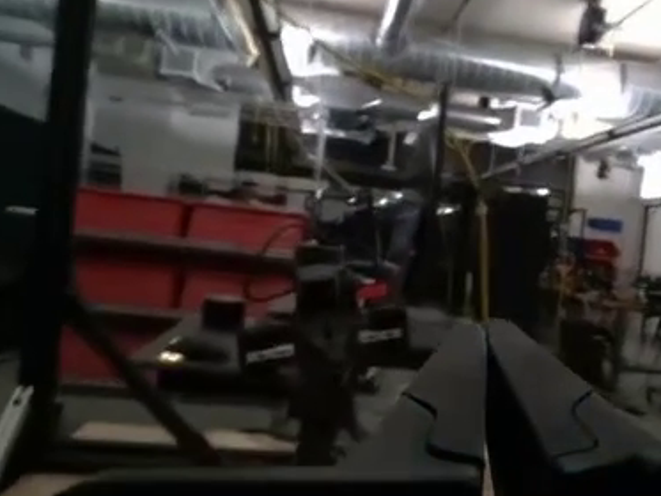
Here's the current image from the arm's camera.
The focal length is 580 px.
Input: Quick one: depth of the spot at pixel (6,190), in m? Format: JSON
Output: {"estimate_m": 3.667}
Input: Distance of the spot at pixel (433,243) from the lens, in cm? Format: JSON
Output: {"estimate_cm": 124.3}
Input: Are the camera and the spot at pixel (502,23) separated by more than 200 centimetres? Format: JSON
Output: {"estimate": true}
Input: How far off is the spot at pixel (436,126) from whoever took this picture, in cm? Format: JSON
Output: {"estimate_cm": 112.9}
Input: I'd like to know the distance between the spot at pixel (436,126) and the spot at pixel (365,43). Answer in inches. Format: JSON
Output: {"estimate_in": 136.9}
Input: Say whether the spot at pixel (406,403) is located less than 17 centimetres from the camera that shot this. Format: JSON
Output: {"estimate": true}
